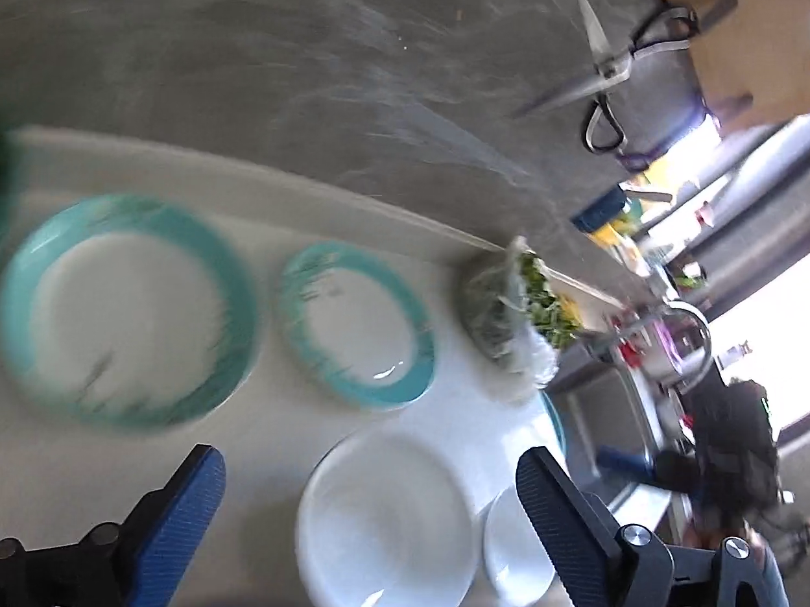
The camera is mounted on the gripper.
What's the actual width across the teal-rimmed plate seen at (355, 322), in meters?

0.199

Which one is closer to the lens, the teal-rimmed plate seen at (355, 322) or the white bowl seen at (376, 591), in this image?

white bowl

